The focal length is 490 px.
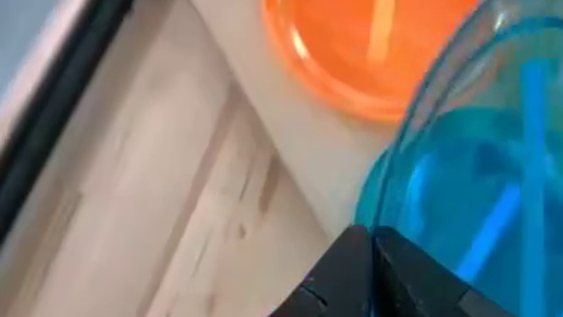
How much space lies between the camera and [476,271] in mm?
145

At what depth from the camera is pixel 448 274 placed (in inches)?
3.00

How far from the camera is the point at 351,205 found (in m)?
0.28

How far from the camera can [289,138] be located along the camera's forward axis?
28.5 centimetres

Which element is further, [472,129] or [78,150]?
[78,150]

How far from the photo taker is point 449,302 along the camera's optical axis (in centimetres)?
6.6

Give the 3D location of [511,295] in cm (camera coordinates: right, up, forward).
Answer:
(7.5, -4.5, 15.0)

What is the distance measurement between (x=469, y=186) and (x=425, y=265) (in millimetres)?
74

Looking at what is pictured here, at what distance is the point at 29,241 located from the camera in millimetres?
306

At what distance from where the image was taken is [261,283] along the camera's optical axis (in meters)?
0.31

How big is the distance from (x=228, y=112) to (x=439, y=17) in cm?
15.3

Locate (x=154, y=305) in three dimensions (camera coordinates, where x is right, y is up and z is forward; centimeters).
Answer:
(-7.6, -9.0, 30.1)

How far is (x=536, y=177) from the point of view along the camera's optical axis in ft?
0.49

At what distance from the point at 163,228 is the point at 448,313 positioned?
0.878 feet

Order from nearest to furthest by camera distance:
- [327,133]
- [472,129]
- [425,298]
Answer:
[425,298]
[472,129]
[327,133]

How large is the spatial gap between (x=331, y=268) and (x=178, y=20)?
0.986ft

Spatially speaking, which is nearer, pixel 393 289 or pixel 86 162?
pixel 393 289

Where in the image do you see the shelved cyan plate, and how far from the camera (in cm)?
(478, 204), 14.5 cm
